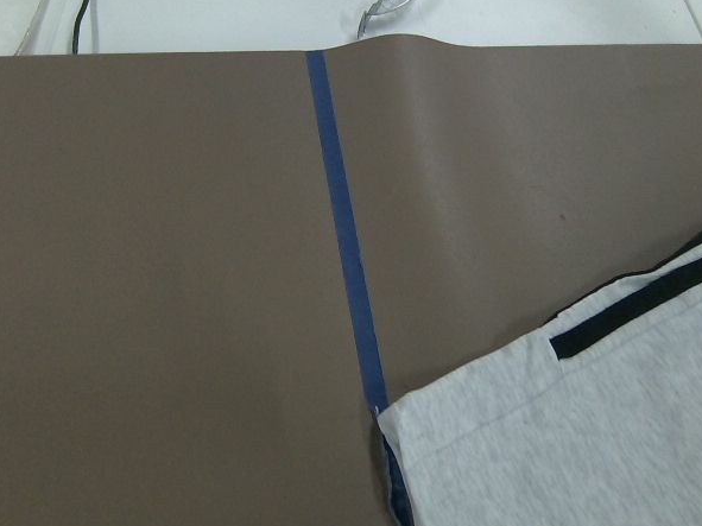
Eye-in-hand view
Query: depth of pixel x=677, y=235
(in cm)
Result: About 31.1 cm.
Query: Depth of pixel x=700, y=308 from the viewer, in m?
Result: About 0.294 m.
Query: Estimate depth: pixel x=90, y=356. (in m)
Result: About 0.241 m.
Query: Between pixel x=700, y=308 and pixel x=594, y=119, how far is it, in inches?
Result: About 4.9 in.
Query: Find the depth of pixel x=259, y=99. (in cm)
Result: About 30.1 cm.
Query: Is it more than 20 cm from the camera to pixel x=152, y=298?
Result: Yes.
